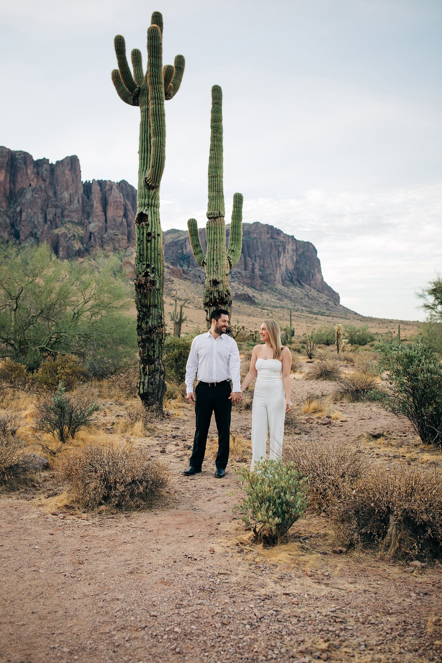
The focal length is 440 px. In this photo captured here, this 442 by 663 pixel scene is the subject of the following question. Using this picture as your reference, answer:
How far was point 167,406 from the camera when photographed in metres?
10.5

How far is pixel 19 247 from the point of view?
1675 centimetres

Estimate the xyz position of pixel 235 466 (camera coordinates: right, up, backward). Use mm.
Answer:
(205, -1935, -6281)

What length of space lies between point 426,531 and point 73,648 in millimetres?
2649

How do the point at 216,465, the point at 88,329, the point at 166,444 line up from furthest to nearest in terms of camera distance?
the point at 88,329, the point at 166,444, the point at 216,465

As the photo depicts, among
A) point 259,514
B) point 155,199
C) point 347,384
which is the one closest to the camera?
point 259,514

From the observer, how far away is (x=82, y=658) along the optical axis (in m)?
2.19

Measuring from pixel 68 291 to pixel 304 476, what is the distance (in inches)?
437

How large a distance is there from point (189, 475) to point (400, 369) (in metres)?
3.65

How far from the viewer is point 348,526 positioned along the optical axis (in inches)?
142

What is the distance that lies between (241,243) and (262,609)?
9338 mm

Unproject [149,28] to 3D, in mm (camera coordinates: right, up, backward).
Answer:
(-1550, 6602, -9516)

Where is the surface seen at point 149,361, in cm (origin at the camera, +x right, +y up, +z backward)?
(-153, -65, -933)

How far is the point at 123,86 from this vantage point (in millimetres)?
10375

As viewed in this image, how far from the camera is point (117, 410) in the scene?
9.72 m

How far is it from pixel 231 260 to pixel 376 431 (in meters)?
5.10

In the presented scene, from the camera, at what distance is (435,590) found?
2854mm

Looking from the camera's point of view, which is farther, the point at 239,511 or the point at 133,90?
the point at 133,90

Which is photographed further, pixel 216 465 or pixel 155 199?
pixel 155 199

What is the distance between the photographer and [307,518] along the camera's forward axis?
13.7 ft

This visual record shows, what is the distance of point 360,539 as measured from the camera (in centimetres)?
350

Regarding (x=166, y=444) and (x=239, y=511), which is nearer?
(x=239, y=511)

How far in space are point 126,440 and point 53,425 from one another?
3.88ft
